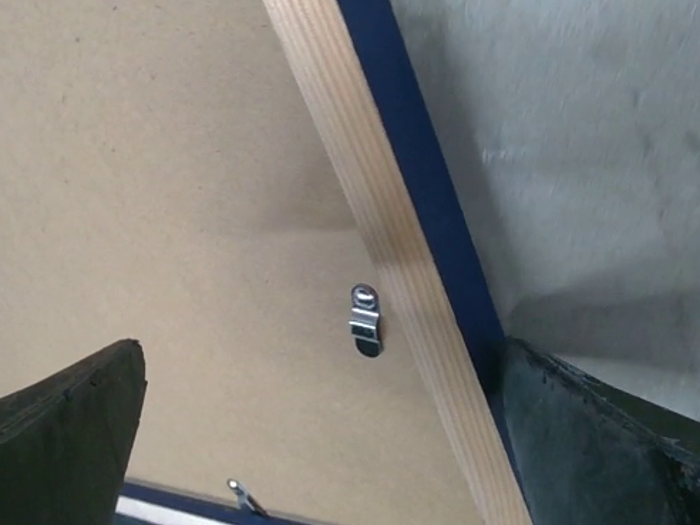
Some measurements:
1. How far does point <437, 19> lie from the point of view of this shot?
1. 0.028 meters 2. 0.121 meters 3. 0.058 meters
2.
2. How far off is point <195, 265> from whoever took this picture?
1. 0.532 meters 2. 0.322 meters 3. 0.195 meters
3.
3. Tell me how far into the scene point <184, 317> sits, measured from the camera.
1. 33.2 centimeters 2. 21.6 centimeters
2.
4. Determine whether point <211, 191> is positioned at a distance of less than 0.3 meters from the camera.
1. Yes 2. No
1.
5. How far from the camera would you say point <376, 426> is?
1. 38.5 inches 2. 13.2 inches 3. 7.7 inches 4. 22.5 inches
3.
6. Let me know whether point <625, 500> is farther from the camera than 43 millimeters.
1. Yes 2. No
1.
